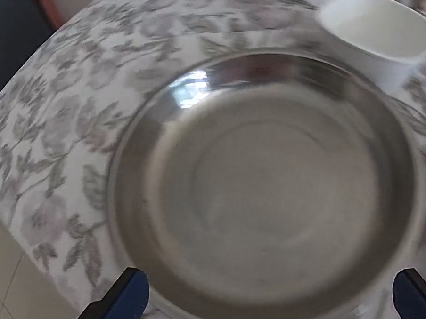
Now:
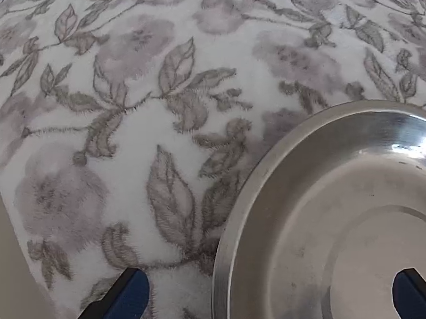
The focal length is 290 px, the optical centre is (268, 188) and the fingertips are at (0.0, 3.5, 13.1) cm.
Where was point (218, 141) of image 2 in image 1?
[113, 145]
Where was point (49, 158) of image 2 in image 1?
[34, 202]
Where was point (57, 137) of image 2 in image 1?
[34, 189]
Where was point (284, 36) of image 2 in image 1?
[141, 64]
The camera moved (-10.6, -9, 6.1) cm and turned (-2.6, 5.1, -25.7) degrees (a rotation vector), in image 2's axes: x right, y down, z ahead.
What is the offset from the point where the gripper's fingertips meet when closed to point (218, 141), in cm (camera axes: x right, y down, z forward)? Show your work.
Same point in image 1: (113, 145)
Lens distortion: too large to triangulate
Depth: about 17.3 cm
Right of the camera: about -3.1 cm
Down from the camera: about -2.9 cm
Offset = (right, down, depth) - fingertips = (-3.1, -2.9, 17.3) - (0.0, 3.5, 13.1) = (-3.1, -6.4, 4.2) cm
Between the fingers? no
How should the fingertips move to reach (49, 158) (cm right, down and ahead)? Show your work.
Same point in image 1: (34, 202)
Lens distortion: too large to triangulate
Depth: about 14.5 cm
Right of the camera: about -14.0 cm
Down from the camera: about -1.9 cm
Offset = (right, down, depth) - fingertips = (-14.0, -1.9, 14.5) - (0.0, 3.5, 13.1) = (-14.0, -5.4, 1.4) cm
Between the fingers? no
